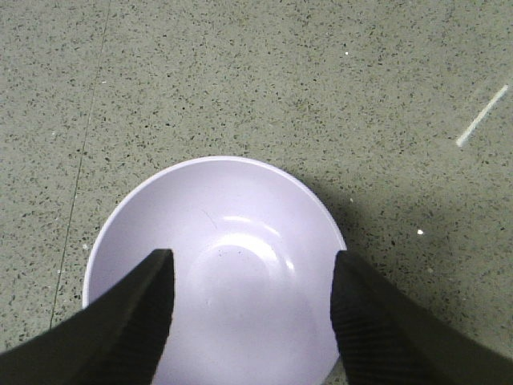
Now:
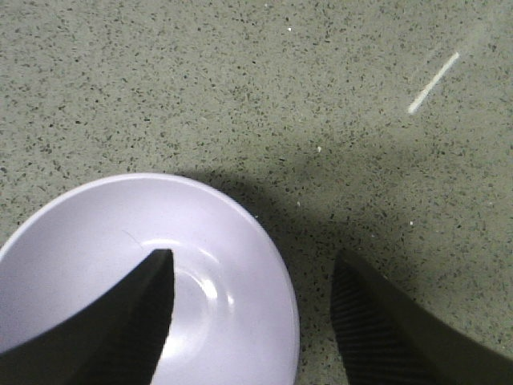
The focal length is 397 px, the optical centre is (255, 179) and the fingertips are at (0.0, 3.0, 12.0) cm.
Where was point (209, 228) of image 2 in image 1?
[276, 208]
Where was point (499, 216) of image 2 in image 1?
out of view
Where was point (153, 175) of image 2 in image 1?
[234, 158]
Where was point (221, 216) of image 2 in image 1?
[288, 195]
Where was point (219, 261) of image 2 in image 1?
[282, 238]
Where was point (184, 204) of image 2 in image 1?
[256, 185]
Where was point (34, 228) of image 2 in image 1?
[141, 194]
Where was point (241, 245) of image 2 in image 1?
[304, 224]
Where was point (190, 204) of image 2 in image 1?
[261, 185]
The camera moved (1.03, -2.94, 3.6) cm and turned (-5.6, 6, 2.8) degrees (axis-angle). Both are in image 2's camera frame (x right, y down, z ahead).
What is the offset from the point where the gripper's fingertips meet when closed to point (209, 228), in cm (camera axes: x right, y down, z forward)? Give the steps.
Same point in image 1: (276, 208)
Lens distortion: small
Corrected for the turn = (276, 208) rotated by (5.6, -6, -2.8) degrees = (235, 169)
Disparity in y = 169 - 228 = -59 px
Pixels from centre = 169 - 179 = -10 px
Depth = (focal length * move down - pixels from centre * move ahead) / disparity = (397 * (-2.94) - (-10) * 3.6) / (-59) = (-1167.18 - (-36)) / (-59) = -1131.18 / (-59) = 19.2 cm
Right of the camera = (x - centre x) * depth / focal length = (209 - 255) * 19.2 / 397 = -2.2 cm
Down from the camera = (y - centre y) * depth / focal length = (228 - 179) * 19.2 / 397 = 2.4 cm
From the fingertips = (right, down, depth) - fingertips = (-2.2, 2.4, 19.2) - (0.0, 3.0, 12.0) = (-2.2, -0.6, 7.2) cm
Between the fingers? no
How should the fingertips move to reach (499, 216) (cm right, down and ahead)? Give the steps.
Same point in image 1: out of view, so can't triangulate
Depth by eye ≈ 24.1 cm
Right of the camera ≈ 14.6 cm
Down from the camera ≈ 2.2 cm
From the fingertips = (right, down, depth) - fingertips = (14.6, 2.2, 24.1) - (0.0, 3.0, 12.0) = (14.6, -0.8, 12.1) cm
Between the fingers? no
